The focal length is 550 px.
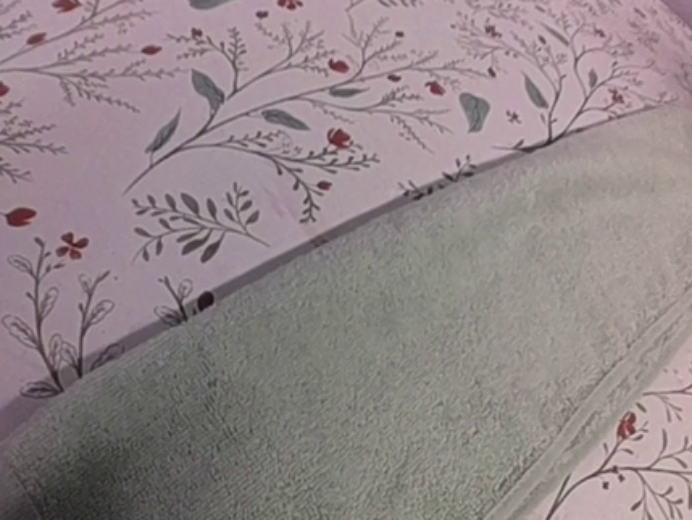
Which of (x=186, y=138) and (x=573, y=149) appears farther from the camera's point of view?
(x=573, y=149)

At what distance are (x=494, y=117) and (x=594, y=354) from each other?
0.143m

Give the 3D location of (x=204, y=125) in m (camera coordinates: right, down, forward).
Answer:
(-0.063, -0.060, 0.234)

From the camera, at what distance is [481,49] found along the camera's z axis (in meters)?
0.332

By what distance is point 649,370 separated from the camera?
0.784ft

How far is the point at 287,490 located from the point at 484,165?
7.35 inches

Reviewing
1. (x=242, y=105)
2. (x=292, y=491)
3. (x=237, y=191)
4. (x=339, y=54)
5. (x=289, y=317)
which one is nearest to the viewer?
(x=292, y=491)

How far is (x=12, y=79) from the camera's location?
0.217 metres

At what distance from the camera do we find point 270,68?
0.264 m

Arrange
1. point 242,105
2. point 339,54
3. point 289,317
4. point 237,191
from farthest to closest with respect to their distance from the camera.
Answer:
point 339,54 → point 242,105 → point 237,191 → point 289,317

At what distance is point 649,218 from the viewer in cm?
29.5

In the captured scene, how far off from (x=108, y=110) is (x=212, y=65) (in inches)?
2.27

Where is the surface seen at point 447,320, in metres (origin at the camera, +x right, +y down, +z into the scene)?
(0.040, 0.024, 0.214)

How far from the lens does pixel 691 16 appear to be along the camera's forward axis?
54.1 centimetres

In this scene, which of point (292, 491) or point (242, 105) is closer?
point (292, 491)

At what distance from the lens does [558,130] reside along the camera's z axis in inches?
12.30

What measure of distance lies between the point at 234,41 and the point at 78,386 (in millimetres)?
190

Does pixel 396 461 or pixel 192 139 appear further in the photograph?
pixel 192 139

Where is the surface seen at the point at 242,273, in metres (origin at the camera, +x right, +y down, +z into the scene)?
(-0.039, 0.005, 0.204)

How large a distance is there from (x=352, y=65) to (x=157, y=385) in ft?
0.641

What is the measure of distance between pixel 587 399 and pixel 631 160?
179 mm

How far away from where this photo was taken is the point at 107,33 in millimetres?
248

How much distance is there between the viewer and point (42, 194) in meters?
0.195
